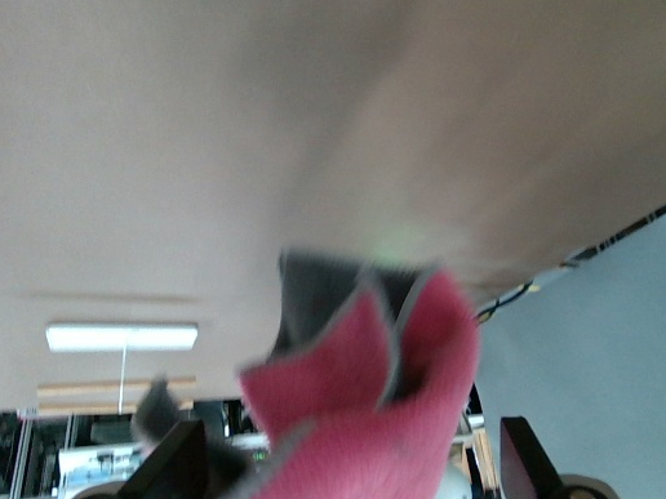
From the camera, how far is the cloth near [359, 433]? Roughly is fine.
15 cm
